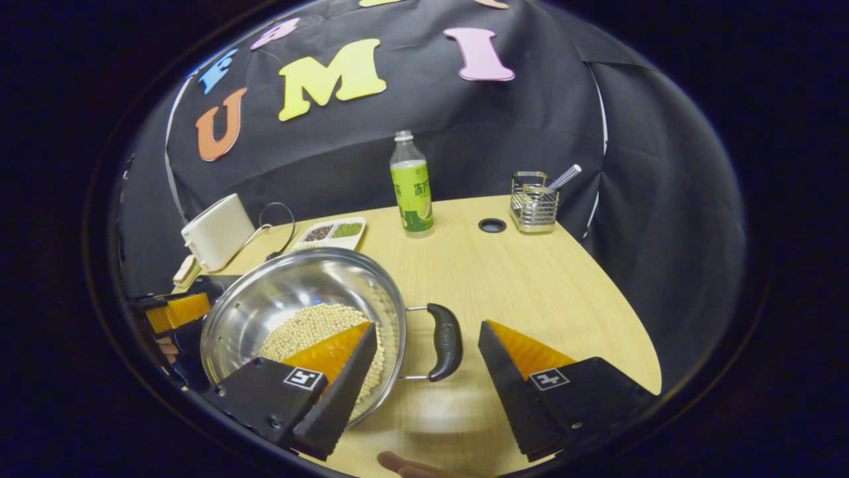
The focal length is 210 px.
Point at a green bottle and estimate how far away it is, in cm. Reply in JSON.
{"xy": [408, 164], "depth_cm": 32.3}
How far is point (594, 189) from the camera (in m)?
0.603
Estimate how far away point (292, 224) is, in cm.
54.8
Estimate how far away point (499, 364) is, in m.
0.099
